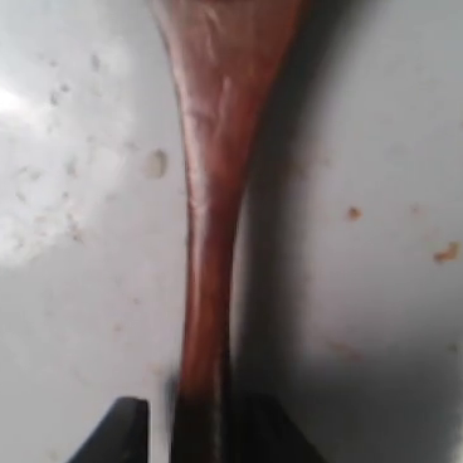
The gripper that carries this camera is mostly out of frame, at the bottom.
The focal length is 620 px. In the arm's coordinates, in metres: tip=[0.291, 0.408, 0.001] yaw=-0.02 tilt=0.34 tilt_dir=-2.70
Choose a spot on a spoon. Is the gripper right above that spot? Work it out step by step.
Spoon: at (229, 44)
Spot straight below the gripper: (197, 441)
Error right in the image ≈ 0.003 m
Error up in the image ≈ 0.072 m
Image right, in the arm's axes = (cos(yaw), sin(yaw)) = (cos(-0.02), sin(-0.02)) = (1.000, -0.020)
Image up, in the arm's axes = (-sin(yaw), cos(yaw)) = (0.020, 1.000)
Move = error right × image right + error up × image up = 0.003 × (1.000, -0.020) + 0.072 × (0.020, 1.000) = (0.004, 0.072) m
New position = tip + move = (0.291, 0.408) + (0.004, 0.072) = (0.295, 0.480) m
Length of the move = √(0.004² + 0.072²) = 0.072 m
Lined up (within 0.02 m)? 0.072 ≥ 0.02, so no
